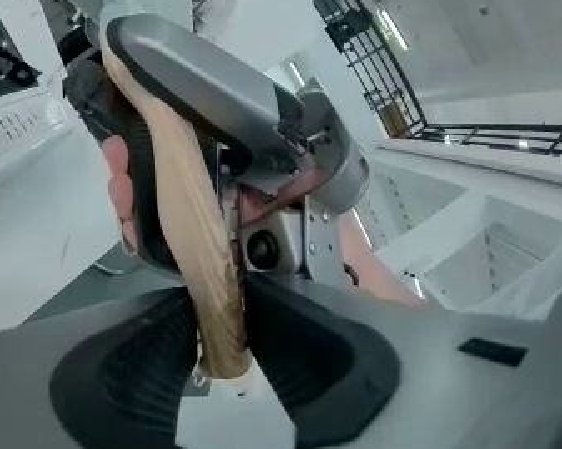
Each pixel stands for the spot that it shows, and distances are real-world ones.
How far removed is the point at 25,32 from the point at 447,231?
2475 millimetres

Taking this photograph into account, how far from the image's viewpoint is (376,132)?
397.9 centimetres

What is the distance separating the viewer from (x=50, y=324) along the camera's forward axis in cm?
5.6

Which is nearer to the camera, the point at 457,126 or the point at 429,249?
the point at 429,249

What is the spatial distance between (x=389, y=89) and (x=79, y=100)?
4.591 meters

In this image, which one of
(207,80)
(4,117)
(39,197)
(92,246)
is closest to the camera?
(207,80)

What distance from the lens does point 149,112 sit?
79 mm

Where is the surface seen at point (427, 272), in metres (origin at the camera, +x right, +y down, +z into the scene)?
(1.057, 0.385, 1.829)

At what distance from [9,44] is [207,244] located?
44.0 cm

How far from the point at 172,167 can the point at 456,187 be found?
262.0 centimetres

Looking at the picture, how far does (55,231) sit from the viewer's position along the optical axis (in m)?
0.302

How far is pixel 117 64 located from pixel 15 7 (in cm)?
66.9

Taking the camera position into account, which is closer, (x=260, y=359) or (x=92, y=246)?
(x=260, y=359)

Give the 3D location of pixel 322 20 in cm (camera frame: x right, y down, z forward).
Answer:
(84.3, -317.2, 322.8)

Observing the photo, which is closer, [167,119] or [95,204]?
[167,119]

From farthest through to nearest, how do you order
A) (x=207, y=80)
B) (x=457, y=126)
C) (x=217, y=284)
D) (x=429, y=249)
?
1. (x=457, y=126)
2. (x=429, y=249)
3. (x=217, y=284)
4. (x=207, y=80)

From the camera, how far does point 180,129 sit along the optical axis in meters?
0.091

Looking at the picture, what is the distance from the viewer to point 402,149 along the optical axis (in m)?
3.301

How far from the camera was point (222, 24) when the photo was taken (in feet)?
6.008

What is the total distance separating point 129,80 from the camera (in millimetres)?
69

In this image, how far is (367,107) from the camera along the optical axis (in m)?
3.818

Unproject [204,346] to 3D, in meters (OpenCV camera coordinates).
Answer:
(-0.031, 0.055, 0.108)

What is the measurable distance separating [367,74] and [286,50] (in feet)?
7.009
